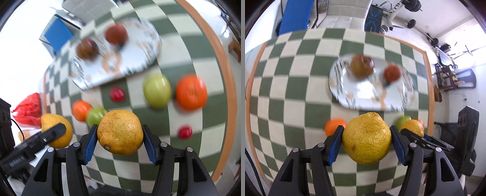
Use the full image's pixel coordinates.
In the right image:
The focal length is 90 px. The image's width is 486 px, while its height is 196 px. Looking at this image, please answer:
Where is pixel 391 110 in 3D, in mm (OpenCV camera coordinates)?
(74, 22, 263)

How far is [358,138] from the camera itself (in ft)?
0.273

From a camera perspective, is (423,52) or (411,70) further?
(423,52)

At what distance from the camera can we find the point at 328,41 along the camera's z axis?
0.822 ft

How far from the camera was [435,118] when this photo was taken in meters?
1.384

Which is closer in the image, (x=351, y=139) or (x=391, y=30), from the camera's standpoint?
(x=351, y=139)

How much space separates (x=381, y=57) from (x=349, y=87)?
0.162 meters

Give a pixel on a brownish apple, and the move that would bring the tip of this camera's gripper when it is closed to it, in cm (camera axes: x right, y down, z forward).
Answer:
[361,66], offset (-0.9, -12.2, 8.2)

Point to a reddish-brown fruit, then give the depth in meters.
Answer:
(392, 73), 0.244 meters

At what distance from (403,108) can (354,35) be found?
315mm

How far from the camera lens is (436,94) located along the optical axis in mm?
1145

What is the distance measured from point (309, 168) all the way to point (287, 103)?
21.7 cm

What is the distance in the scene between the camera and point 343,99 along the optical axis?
23.5 cm

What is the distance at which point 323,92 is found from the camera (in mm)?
240

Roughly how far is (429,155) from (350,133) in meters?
0.082

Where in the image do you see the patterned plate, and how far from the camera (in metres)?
(365, 96), 0.266 metres

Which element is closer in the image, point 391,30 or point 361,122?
point 361,122

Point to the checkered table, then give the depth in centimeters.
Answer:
(290, 93), 20.8 centimeters

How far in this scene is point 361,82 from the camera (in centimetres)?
26.6

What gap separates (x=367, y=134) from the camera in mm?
85

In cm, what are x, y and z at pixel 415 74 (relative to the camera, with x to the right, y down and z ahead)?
(21.1, -11.9, 34.3)
